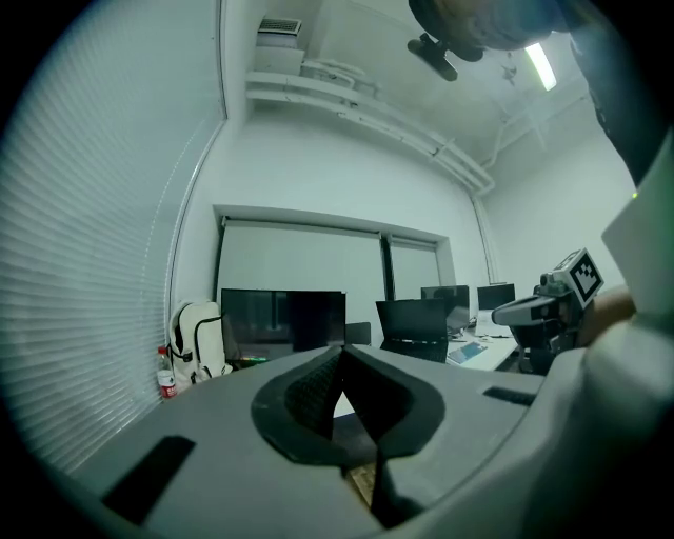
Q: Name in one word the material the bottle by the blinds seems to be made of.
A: Plastic
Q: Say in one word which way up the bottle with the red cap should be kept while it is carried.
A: Upright
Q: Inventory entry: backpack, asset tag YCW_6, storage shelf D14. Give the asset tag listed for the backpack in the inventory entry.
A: The backpack's asset tag is YCW_6.
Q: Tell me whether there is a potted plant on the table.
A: No, there isn't.
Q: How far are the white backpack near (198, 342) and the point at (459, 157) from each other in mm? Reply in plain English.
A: The white backpack near (198, 342) and the point at (459, 157) are 2893mm apart.
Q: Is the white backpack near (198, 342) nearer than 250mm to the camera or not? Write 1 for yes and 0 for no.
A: 0
